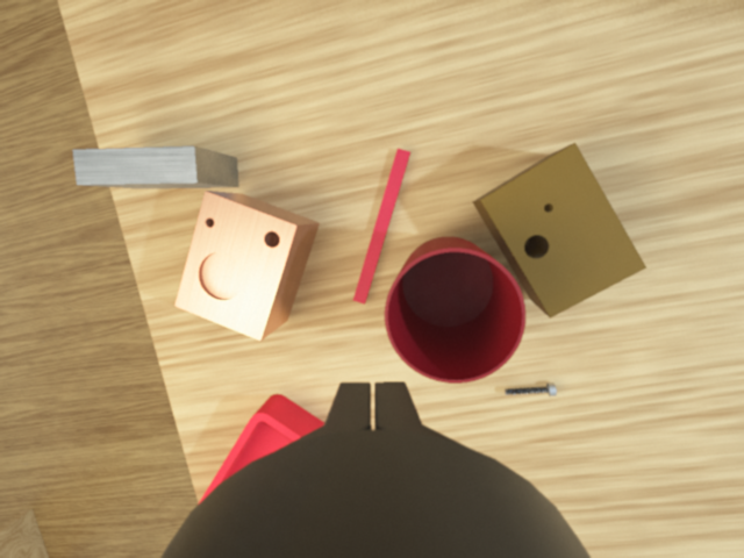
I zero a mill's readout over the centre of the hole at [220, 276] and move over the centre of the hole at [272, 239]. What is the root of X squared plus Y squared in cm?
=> 5
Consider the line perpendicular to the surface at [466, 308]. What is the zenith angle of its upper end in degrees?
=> 0
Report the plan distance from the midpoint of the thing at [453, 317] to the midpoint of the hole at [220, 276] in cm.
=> 17
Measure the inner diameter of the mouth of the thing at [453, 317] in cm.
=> 8
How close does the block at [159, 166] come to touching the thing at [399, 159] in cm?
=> 12
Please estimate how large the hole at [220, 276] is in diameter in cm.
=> 4
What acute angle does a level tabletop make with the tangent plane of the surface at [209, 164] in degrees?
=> 90
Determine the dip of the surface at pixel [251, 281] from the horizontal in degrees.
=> 0
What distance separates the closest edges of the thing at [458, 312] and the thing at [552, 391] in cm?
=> 6
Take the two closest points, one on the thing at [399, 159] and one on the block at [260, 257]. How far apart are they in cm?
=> 5
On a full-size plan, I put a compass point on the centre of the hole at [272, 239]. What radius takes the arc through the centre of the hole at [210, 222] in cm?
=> 5
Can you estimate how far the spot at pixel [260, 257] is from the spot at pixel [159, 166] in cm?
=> 10
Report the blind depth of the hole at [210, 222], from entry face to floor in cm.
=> 1
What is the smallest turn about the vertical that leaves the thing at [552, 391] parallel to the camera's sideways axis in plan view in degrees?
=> 7
